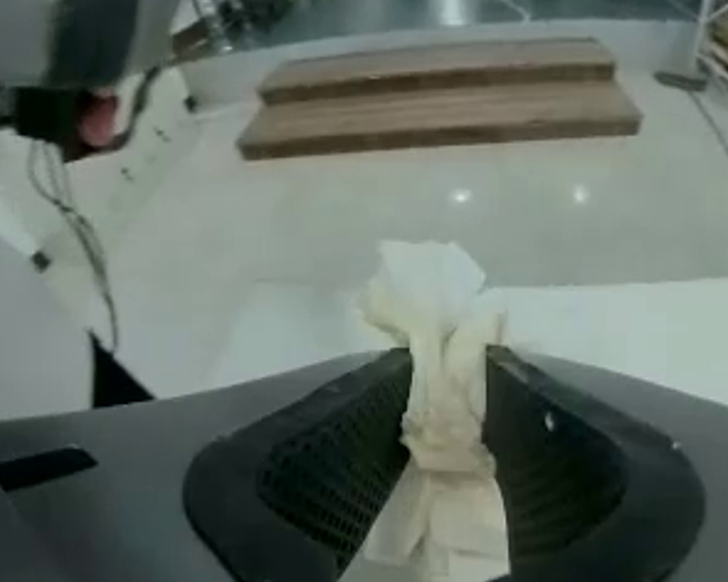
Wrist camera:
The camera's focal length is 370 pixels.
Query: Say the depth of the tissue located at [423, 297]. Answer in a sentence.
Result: In this image, the depth of the tissue located at [423, 297] is roughly 129 mm.
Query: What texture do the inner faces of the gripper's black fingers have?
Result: They have a ridged, grid-like texture.
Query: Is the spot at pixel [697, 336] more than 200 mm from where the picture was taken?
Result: No
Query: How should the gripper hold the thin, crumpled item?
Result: Pinch it gently to avoid tearing
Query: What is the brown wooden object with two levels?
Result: A set of low wooden steps
